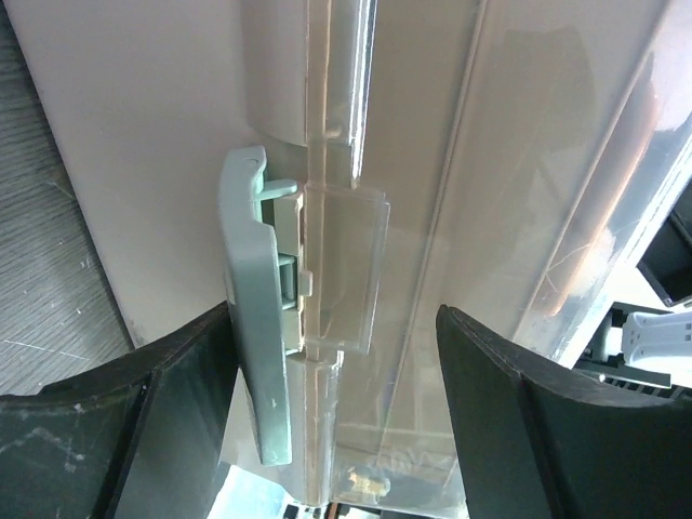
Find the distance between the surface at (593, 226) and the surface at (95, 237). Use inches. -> Approximately 7.5 in.
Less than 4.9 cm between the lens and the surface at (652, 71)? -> no
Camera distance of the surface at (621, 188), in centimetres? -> 12.3 cm.
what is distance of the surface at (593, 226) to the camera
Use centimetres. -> The depth is 13.1 cm.
